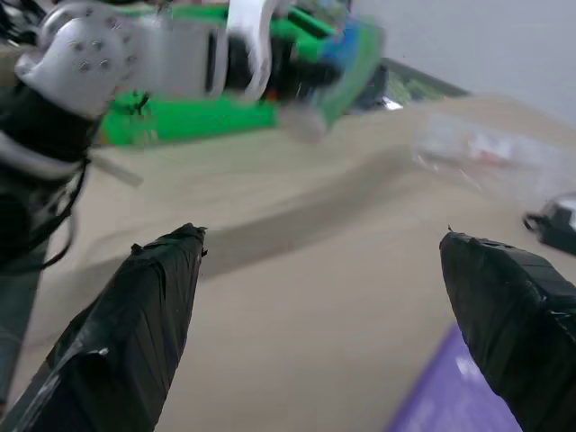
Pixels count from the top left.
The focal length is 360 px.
<question>Can you measure point (283,239) to point (30,321) in m? Digits only.</question>
<answer>0.218</answer>
<question>How far does the camera sit from point (479,355) in m? Digits only.</question>
<answer>0.080</answer>
<question>How much extra distance from the camera does point (529,159) have compared with point (538,296) in m? Digits only.</question>
<answer>0.391</answer>
